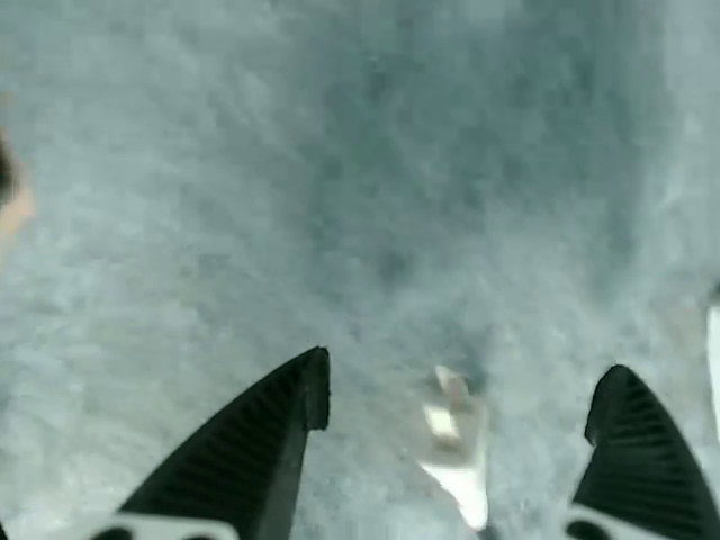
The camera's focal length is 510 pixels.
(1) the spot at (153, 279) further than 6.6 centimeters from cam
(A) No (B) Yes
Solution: (B) Yes
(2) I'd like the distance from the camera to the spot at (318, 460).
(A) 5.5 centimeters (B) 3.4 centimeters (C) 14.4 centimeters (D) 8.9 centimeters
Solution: (C) 14.4 centimeters
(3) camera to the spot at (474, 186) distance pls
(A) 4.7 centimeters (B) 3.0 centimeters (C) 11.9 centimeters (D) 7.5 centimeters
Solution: (C) 11.9 centimeters
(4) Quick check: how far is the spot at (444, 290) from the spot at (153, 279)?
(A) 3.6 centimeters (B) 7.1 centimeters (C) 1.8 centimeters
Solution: (B) 7.1 centimeters
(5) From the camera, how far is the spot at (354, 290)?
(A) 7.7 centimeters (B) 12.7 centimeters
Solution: (B) 12.7 centimeters
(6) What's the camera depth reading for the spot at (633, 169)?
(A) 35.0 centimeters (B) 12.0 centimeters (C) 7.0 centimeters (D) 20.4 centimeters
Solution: (B) 12.0 centimeters
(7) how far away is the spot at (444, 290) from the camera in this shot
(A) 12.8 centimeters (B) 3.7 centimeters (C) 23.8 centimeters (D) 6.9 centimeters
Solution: (A) 12.8 centimeters
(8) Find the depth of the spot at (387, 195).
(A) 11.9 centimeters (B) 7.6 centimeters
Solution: (A) 11.9 centimeters
